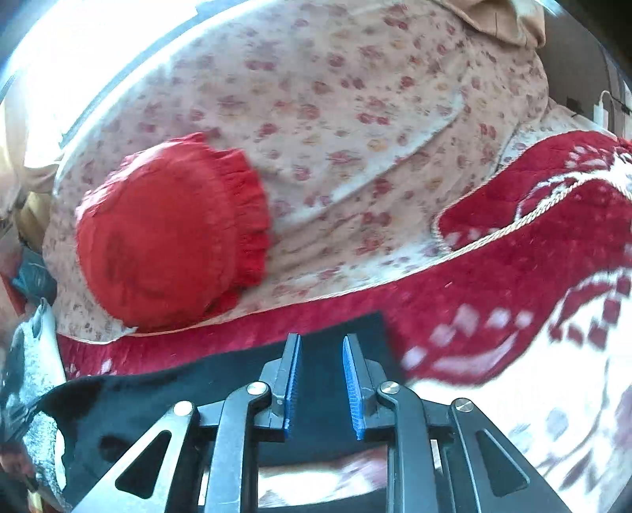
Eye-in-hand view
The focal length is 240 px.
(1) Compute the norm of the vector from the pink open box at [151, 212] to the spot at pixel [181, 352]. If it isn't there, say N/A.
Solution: N/A
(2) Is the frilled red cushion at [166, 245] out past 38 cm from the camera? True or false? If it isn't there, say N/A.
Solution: False
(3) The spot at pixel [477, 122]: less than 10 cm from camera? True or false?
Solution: False
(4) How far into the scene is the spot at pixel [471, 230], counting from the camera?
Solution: It's roughly 27.5 cm from the lens.
